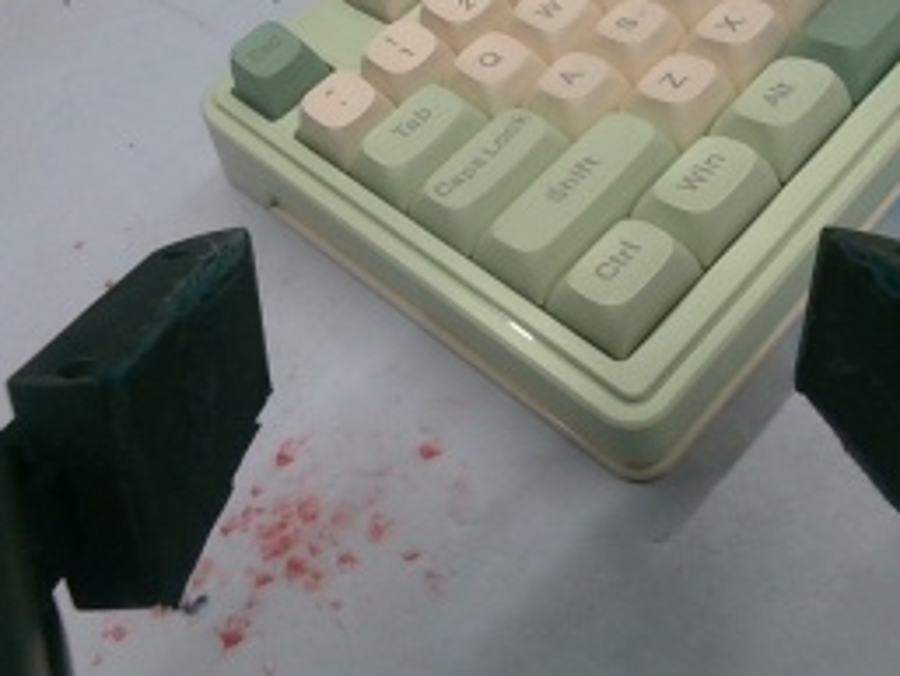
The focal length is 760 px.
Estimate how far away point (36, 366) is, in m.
0.072
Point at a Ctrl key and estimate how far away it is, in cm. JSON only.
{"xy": [632, 281], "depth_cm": 12.7}
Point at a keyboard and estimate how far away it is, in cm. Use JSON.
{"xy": [579, 106], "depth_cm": 15.1}
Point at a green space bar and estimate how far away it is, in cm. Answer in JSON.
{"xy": [863, 33], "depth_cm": 14.3}
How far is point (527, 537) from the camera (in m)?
0.138
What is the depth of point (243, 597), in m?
0.145
